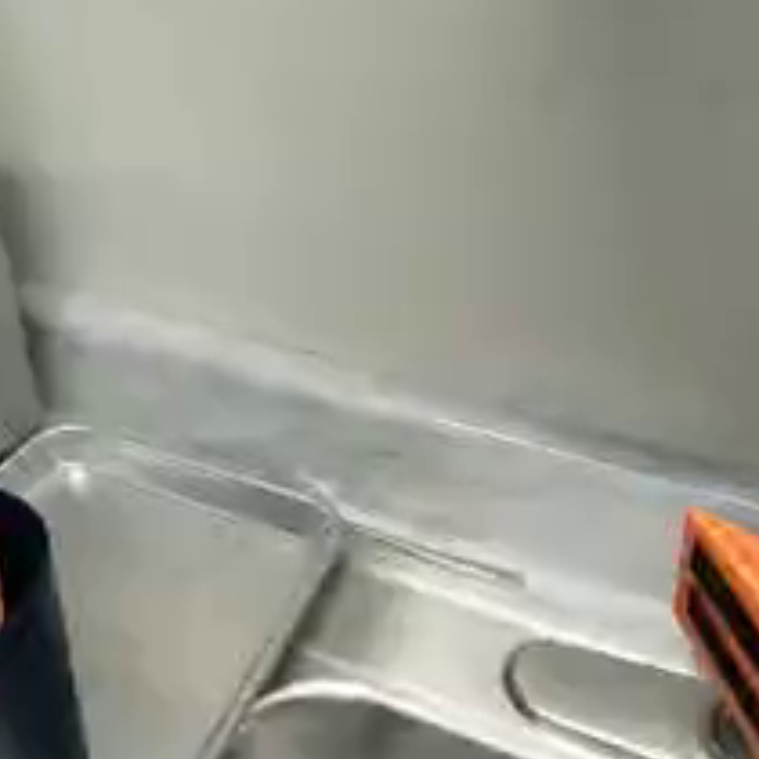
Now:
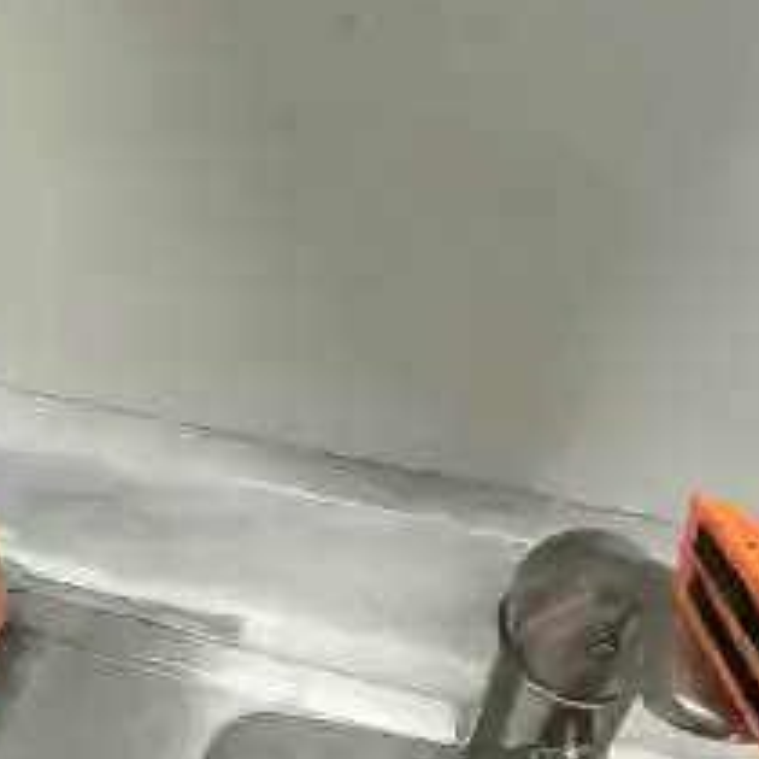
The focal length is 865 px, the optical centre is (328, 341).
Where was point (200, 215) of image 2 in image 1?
[558, 232]
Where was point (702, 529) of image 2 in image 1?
on the gripper
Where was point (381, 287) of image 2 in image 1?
[691, 294]
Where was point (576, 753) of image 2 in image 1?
out of view
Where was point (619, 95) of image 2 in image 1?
out of view
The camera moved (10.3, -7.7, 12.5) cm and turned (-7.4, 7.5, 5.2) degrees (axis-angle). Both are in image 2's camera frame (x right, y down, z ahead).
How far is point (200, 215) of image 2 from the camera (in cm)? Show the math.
In image 1: (558, 232)
Lens distortion: small
Without the rotation = (558, 232) rotated by (7.4, -7.5, -5.2) degrees = (429, 105)
Parallax in x = 429 - 200 = 229 px
Pixels from centre = 429 - 328 = 101 px
Depth = (focal length * move right - pixels from centre * move ahead) / parallax = (865 * 10.3 - 101 * 12.5) / 229 = (8909.5 - 1262.5) / 229 = 7647 / 229 = 33.4 cm
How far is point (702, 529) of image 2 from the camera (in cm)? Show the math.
In image 1: it moves with the camera, so can't triangulate
Estimated depth: about 16.8 cm
